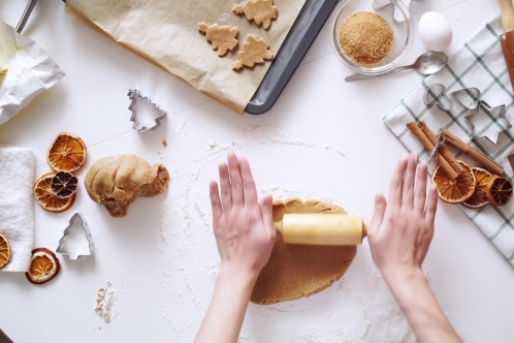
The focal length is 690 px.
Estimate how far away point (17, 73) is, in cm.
93.3
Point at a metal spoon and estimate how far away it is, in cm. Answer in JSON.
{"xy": [419, 66], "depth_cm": 93.5}
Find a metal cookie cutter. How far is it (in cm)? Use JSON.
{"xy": [67, 234], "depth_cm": 95.5}
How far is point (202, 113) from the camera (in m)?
0.95
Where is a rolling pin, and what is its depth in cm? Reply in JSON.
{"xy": [321, 228], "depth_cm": 88.0}
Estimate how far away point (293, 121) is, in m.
0.95
